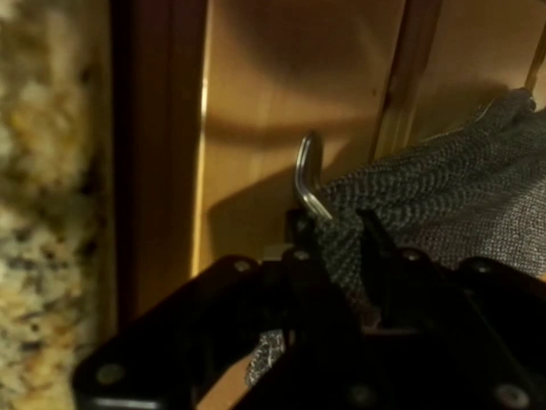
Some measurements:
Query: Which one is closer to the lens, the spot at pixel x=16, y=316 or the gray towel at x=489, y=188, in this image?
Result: Pretty sure it's the spot at pixel x=16, y=316.
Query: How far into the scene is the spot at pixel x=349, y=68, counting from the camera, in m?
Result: I'd estimate 0.171 m.
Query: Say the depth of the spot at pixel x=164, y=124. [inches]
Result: I'd say 4.5 in.
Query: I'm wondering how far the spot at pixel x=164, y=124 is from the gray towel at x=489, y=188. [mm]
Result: Just about 183 mm.
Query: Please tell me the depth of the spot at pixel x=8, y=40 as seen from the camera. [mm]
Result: 60 mm or so.
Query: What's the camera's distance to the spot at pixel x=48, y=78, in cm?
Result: I'd say 6.6 cm.
